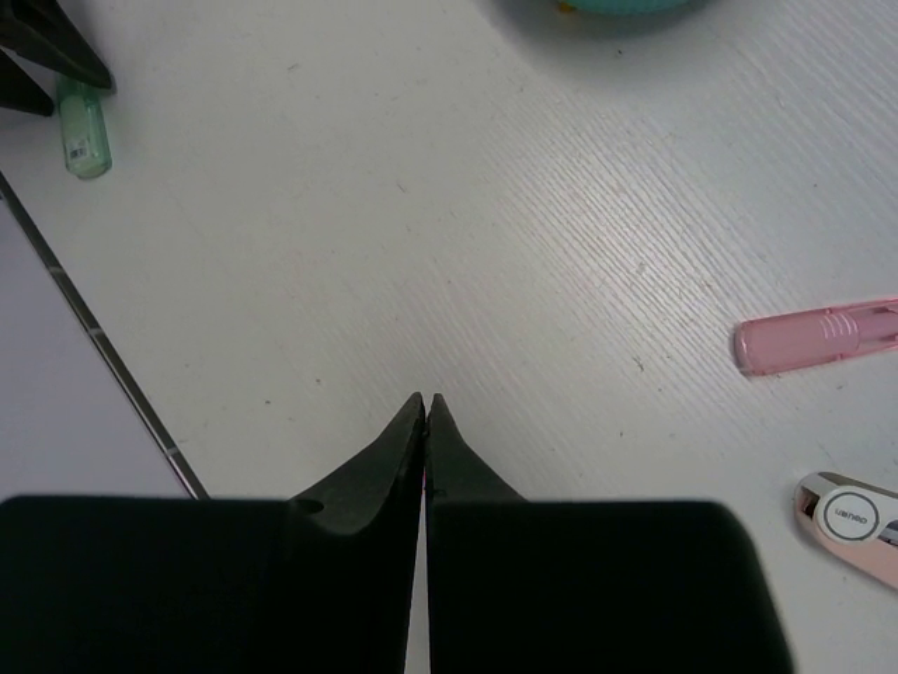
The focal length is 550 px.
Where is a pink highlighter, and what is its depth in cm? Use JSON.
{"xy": [775, 344], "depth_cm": 25.4}
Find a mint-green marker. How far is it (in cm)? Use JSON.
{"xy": [86, 146], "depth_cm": 34.8}
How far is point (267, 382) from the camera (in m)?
0.33
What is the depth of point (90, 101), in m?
0.35
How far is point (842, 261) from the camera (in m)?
0.26
